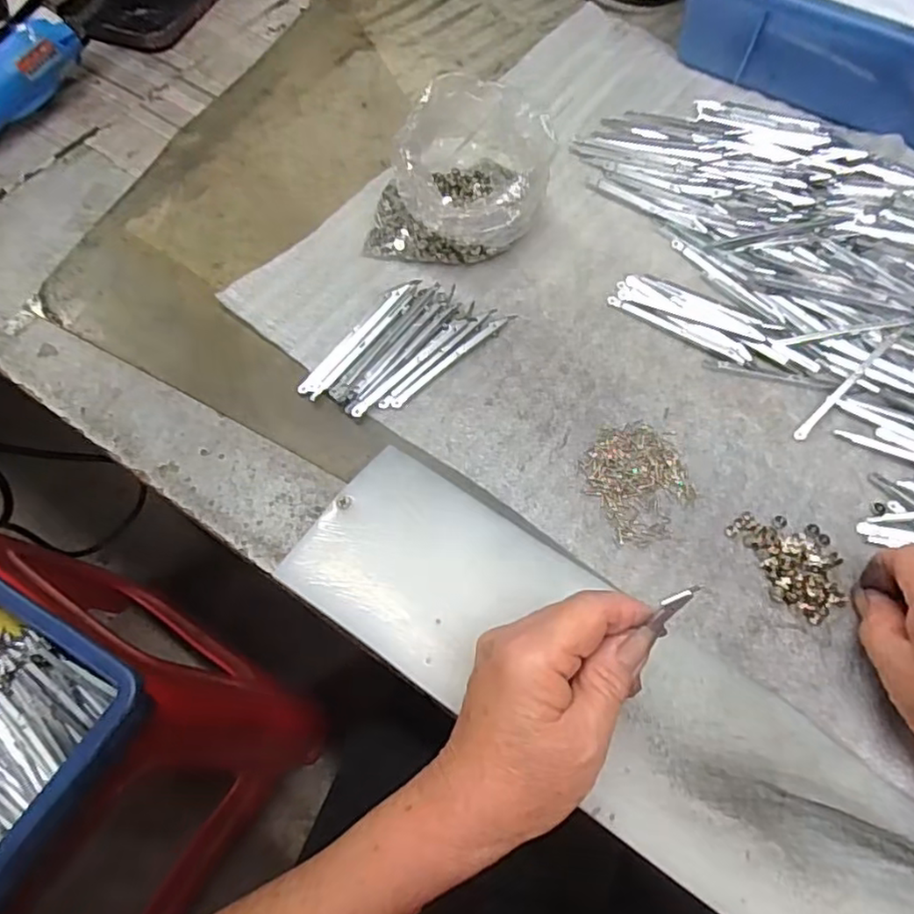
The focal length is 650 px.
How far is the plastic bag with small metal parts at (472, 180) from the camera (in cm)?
40.6
